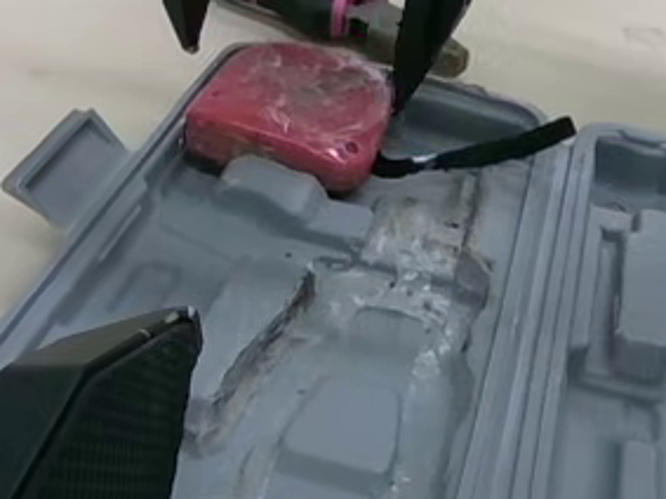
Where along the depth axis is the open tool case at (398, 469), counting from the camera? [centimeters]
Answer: It's roughly 21.9 cm from the lens.
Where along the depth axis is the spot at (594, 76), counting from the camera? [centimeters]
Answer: It's roughly 38.3 cm from the lens.
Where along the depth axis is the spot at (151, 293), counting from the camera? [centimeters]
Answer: It's roughly 25.5 cm from the lens.
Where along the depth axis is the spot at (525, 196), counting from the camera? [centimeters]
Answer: It's roughly 28.7 cm from the lens.
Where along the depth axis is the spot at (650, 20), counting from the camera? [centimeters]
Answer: It's roughly 42.9 cm from the lens.
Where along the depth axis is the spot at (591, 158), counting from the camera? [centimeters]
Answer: It's roughly 29.8 cm from the lens.
